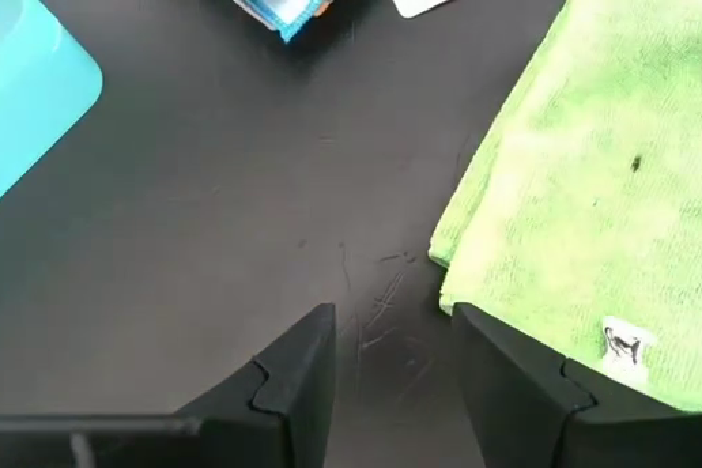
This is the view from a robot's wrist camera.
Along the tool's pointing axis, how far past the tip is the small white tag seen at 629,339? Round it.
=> 9 cm or so.
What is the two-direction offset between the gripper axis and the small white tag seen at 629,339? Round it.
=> It's 12 cm right and 6 cm down in the gripper's frame.
